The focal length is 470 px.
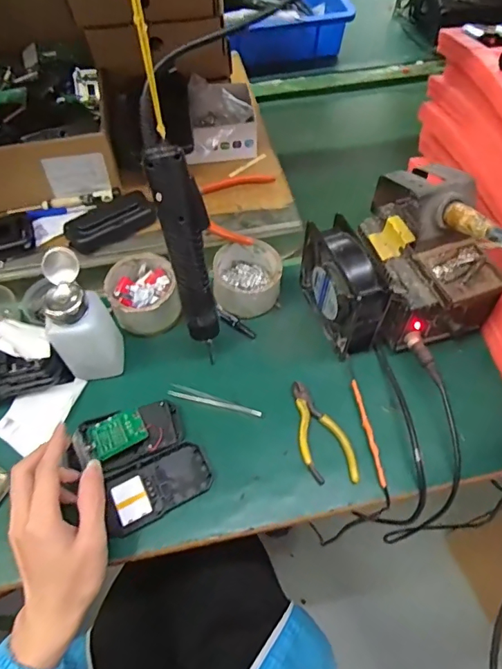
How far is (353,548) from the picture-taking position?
1.069 meters

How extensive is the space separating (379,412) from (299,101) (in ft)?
1.906

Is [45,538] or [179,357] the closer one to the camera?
[45,538]

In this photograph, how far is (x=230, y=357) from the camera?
0.550m

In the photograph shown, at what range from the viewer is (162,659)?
53.0 cm

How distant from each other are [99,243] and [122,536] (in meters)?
0.332

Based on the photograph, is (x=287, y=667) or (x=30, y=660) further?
(x=287, y=667)

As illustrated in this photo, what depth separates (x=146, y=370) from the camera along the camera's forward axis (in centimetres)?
53.7

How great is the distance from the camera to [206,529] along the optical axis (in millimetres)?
456

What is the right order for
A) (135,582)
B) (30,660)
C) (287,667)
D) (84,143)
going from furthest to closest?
(135,582), (84,143), (287,667), (30,660)

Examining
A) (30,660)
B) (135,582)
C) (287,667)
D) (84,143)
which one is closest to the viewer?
(30,660)

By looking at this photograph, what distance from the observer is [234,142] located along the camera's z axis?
62.0 cm

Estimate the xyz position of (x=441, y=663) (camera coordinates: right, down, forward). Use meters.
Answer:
(0.368, 0.635, 0.910)

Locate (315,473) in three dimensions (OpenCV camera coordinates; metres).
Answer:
(0.065, 0.140, 0.472)

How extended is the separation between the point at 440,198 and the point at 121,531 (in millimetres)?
444

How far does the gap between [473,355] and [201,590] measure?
1.402 feet

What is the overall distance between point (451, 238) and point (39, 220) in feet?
1.578

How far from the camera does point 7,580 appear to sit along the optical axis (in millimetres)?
439

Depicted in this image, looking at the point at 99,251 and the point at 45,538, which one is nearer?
the point at 45,538

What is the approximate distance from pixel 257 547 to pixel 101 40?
2.187ft

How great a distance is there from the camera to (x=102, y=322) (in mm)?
476

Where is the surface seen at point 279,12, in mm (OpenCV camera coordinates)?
(49, -558, 800)

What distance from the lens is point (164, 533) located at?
0.447 metres
